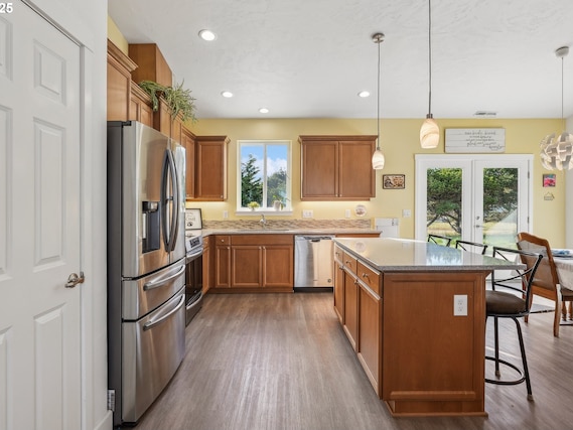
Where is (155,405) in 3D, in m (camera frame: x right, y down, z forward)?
(-0.83, 1.20, 1.91)

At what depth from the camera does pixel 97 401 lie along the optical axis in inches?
63.2

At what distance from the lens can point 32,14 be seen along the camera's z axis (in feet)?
4.00

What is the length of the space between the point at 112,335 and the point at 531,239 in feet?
11.8

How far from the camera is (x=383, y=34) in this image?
285 cm

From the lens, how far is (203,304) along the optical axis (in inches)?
156

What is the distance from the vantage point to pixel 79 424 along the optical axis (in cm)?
148

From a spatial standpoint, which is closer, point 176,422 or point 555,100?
point 176,422

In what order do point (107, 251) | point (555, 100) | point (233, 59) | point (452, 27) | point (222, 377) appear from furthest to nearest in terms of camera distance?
point (555, 100), point (233, 59), point (452, 27), point (222, 377), point (107, 251)

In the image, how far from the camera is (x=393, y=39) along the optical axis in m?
2.94

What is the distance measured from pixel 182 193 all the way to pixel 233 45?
176 cm

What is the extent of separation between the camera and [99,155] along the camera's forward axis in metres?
1.64

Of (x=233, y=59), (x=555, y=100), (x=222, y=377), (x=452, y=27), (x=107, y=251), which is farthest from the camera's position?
(x=555, y=100)

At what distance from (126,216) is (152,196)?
21cm

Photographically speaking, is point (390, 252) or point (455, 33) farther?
point (455, 33)

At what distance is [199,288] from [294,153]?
2.71m

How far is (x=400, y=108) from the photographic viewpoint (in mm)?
4664

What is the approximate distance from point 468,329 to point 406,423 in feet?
2.13

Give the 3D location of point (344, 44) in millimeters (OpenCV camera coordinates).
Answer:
(589, -1712, 3020)

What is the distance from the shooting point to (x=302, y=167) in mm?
4830

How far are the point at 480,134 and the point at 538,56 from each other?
1920mm

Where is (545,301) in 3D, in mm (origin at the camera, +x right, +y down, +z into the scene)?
(3394, 1135, 3912)

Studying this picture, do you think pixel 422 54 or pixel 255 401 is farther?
pixel 422 54
